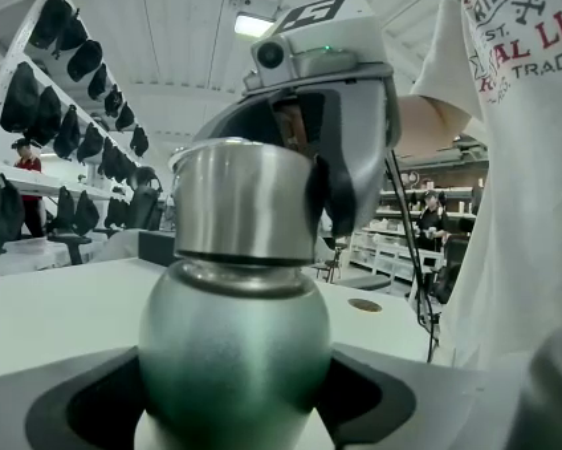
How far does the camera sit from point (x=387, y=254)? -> 4.221 m
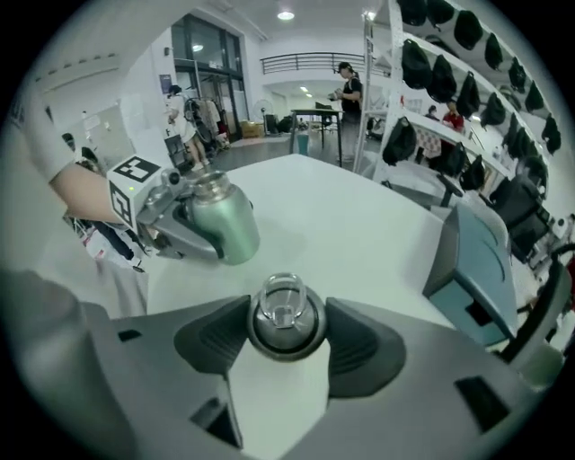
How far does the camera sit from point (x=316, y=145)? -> 2.865 m
